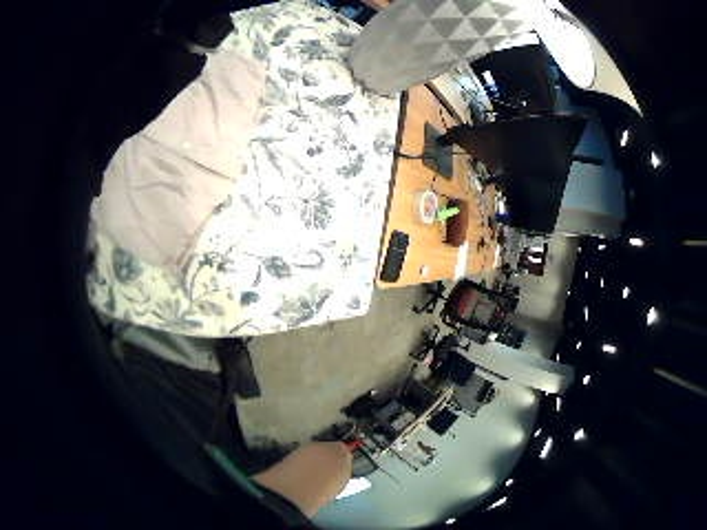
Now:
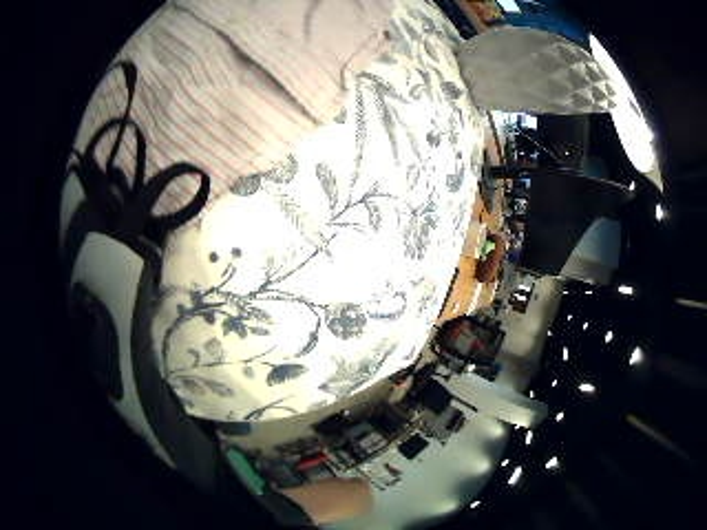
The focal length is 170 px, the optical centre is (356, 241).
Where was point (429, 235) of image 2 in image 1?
[329, 211]
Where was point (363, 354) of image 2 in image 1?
[299, 293]
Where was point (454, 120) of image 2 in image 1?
[340, 124]
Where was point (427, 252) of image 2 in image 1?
[331, 223]
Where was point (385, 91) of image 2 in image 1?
[267, 142]
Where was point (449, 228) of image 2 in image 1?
[354, 204]
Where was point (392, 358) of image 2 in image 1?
[329, 301]
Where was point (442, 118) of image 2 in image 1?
[324, 130]
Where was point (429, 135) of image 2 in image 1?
[309, 150]
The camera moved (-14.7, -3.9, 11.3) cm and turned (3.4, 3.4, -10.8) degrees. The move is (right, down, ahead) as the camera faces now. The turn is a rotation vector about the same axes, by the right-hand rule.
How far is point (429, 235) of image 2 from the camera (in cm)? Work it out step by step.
Same point in image 1: (329, 211)
Lens distortion: small
With the camera's turn undone = (329, 211) rotated by (-3.4, -3.4, 10.8) degrees = (324, 216)
Shift in x = 324 - 429 = -105 px
Pixels from centre = 324 - 356 = -32 px
Depth = (focal length · move right - pixels from centre · move ahead) / shift = (170 · (-14.7) - (-32) · 11.3) / (-105) = (-2499 - (-361.6)) / (-105) = -2137.4 / (-105) = 20.4 cm
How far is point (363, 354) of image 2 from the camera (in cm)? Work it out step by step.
Same point in image 1: (299, 293)
Lens distortion: too large to triangulate
Depth ≈ 16.1 cm
